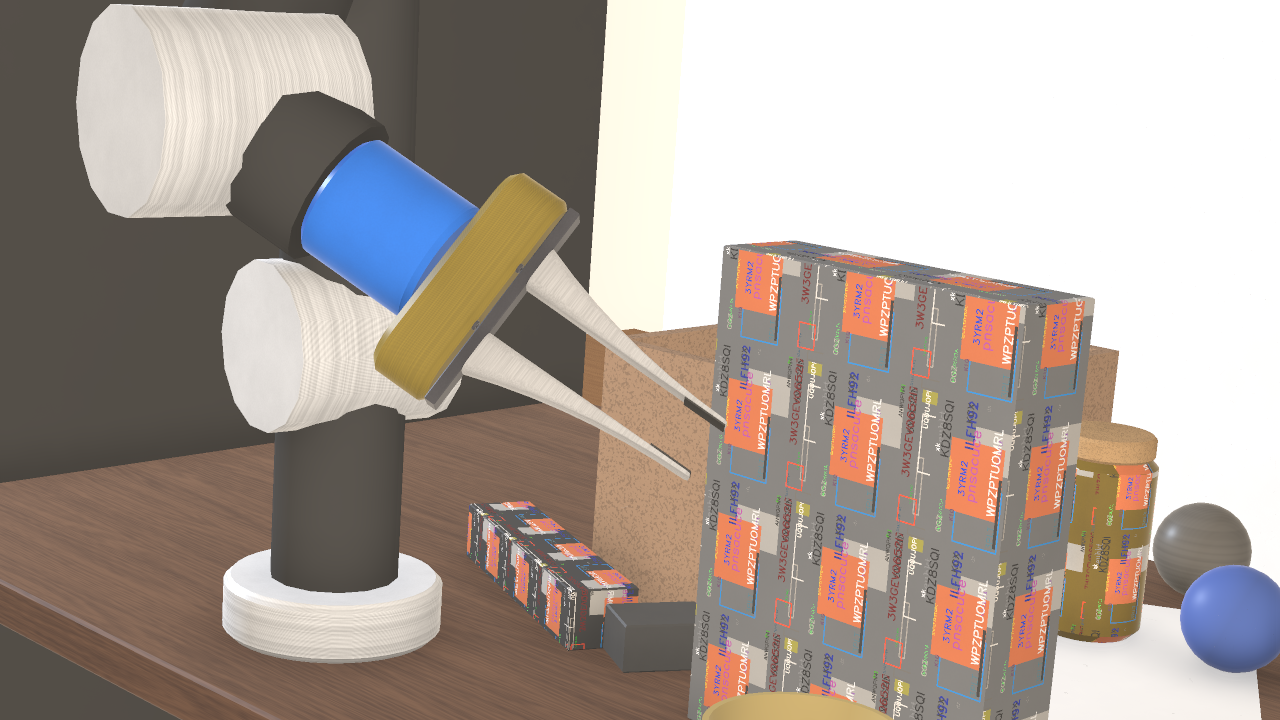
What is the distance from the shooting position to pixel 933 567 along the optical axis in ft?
3.277

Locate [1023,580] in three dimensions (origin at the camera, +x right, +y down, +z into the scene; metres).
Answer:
(0.185, 0.107, 0.988)

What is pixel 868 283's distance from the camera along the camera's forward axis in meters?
1.013

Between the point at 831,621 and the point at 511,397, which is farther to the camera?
the point at 511,397

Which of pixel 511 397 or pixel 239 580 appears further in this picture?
pixel 511 397

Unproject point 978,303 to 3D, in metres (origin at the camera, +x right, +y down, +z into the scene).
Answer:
(0.160, -0.027, 0.966)

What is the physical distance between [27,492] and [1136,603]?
788mm

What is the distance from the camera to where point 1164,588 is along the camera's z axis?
56.93 inches

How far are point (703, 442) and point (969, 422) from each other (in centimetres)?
31.6

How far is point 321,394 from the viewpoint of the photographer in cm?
115.2

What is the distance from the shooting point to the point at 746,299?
1.073m

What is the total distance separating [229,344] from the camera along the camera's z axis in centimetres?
120.5

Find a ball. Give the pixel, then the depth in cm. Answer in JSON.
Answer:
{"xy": [1198, 543], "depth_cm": 139.5}

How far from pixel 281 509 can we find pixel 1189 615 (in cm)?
55.8

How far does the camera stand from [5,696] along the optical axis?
154.5 centimetres

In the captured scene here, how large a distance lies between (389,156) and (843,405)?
260 millimetres

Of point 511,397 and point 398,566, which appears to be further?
point 511,397

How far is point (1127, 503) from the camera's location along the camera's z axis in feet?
4.238
